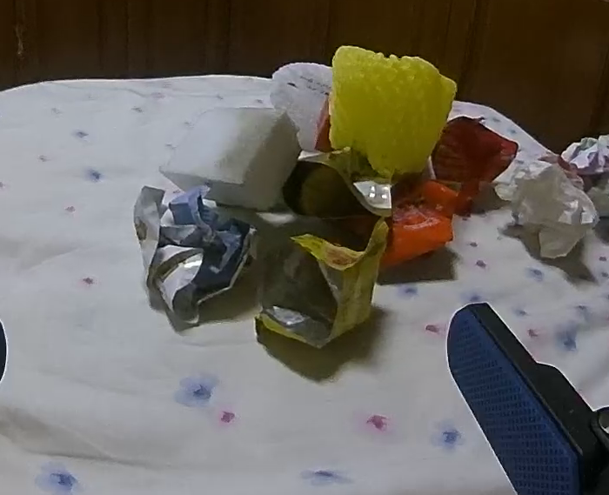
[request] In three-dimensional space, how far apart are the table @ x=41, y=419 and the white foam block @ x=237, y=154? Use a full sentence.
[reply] The actual distance between the table @ x=41, y=419 and the white foam block @ x=237, y=154 is close to 15.9 cm.
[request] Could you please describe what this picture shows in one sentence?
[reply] A pile of crumpled wrappers, foam pieces and other scraps sits on a white floral cloth, with part of a dark blue gripper visible at the lower right.
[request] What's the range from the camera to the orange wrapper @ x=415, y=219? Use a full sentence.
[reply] The orange wrapper @ x=415, y=219 is at a depth of 30.9 cm.
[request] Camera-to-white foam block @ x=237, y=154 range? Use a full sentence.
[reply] The range from the camera to the white foam block @ x=237, y=154 is 26.9 cm.
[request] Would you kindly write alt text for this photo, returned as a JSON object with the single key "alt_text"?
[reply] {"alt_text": "Crumpled wrappers and foam pieces heaped on a white cloth with blue and pink flowers"}
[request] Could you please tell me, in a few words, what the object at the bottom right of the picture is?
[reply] A dark blue gripper finger
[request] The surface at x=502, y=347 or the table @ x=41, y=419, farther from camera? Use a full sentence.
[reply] Of the surface at x=502, y=347 and the table @ x=41, y=419, the one sitting further away is the table @ x=41, y=419.
